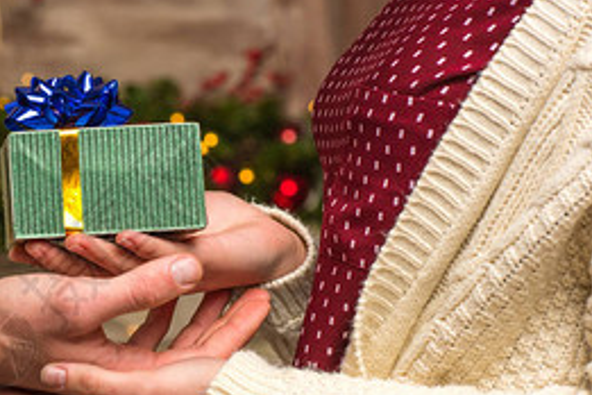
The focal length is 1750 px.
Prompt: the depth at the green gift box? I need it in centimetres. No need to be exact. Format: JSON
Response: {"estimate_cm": 111}

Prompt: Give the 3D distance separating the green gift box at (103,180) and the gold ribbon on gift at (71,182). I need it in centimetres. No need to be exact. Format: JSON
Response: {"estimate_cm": 2}

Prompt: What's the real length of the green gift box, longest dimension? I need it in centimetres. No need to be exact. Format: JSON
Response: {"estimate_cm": 13}

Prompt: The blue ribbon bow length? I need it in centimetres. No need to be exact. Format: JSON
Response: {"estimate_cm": 8}

